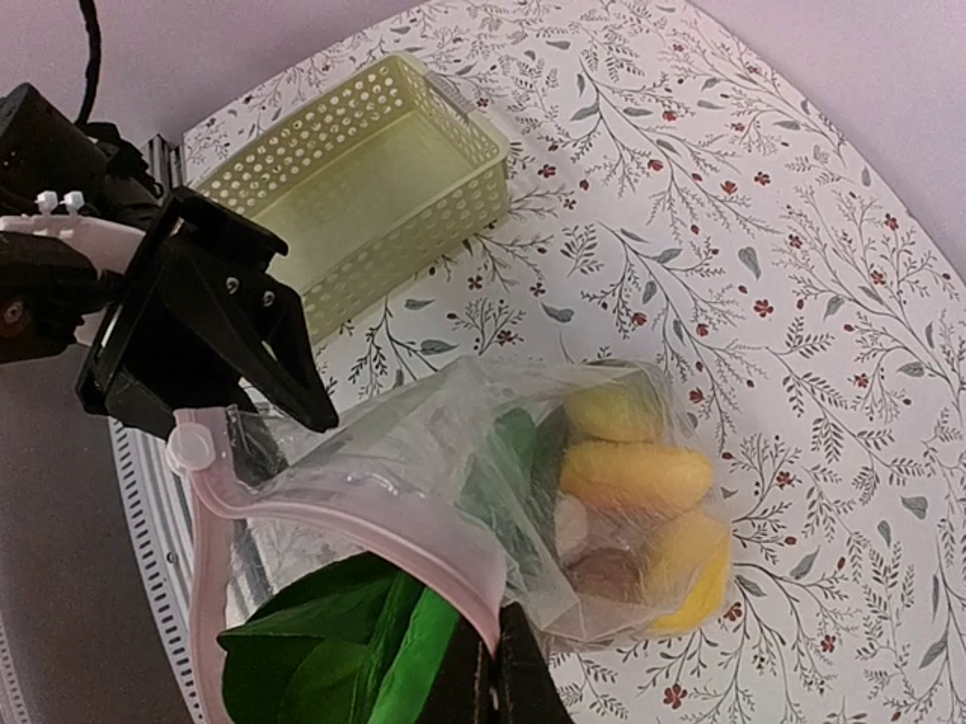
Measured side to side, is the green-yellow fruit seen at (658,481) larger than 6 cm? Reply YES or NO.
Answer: NO
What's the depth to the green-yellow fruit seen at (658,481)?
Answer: 29.9 cm
